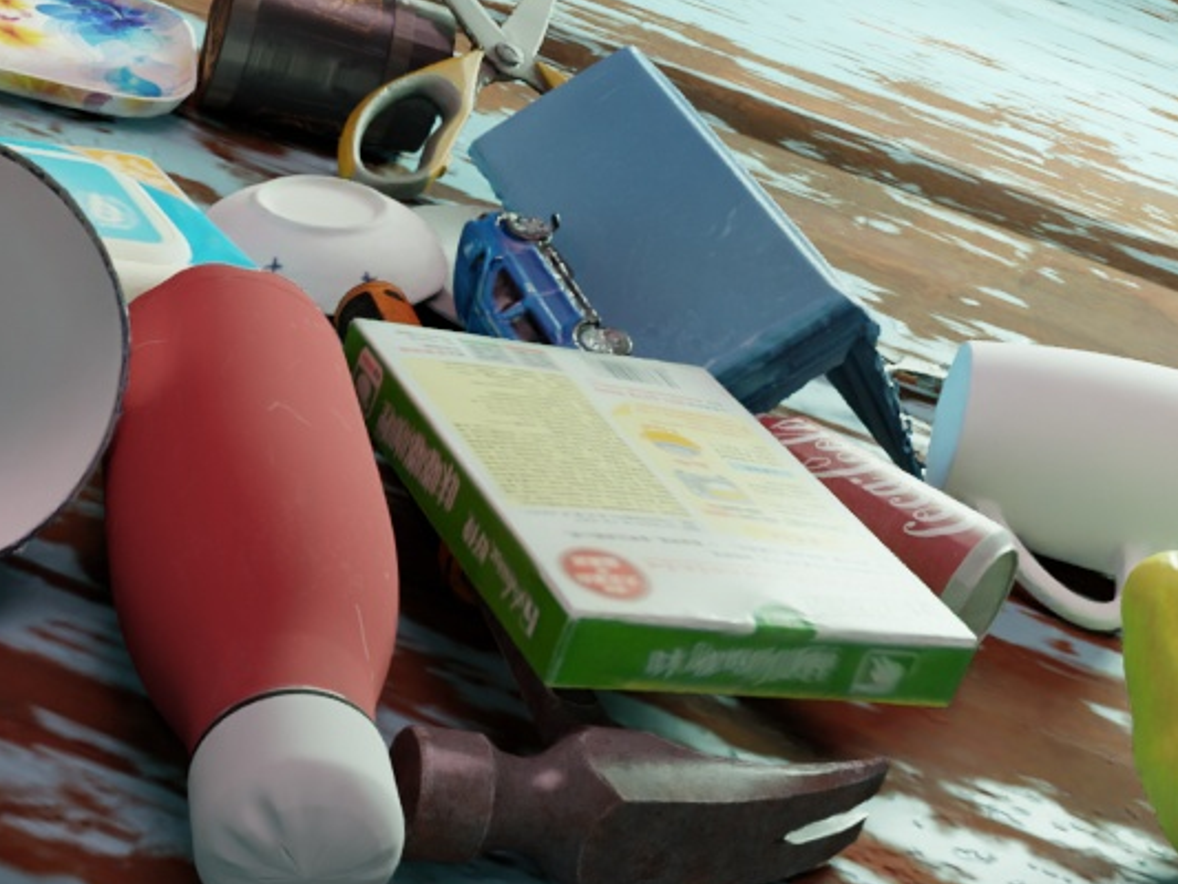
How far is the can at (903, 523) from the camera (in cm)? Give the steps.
Edges: (766, 412), (988, 632)
Actual span: about 10.3 cm
Span in pixels = sqrt((988 - 766)^2 + (632 - 412)^2) = 313 px
Focal length: about 2030 px
Distance = focal length * actual span / span in pixels = 2030 * 10.3 / 313 = 66.8 cm
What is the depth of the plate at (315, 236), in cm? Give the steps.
Edges: (209, 208), (446, 283)
Actual span: about 9.7 cm
Span in pixels = sqrt((446 - 209)^2 + (283 - 208)^2) = 249 px
Distance = focal length * actual span / span in pixels = 2030 * 9.7 / 249 = 79.1 cm
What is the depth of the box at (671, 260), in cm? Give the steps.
Edges: (566, 81), (913, 474)
Actual span: about 21.1 cm
Span in pixels = sqrt((913 - 566)^2 + (474 - 81)^2) = 524 px
Distance = focal length * actual span / span in pixels = 2030 * 21.1 / 524 = 81.7 cm
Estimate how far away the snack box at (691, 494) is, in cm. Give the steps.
Edges: (345, 331), (954, 697)
Actual span: about 20.7 cm
Span in pixels = sqrt((954 - 345)^2 + (697 - 331)^2) = 711 px
Distance = focal length * actual span / span in pixels = 2030 * 20.7 / 711 = 59.1 cm
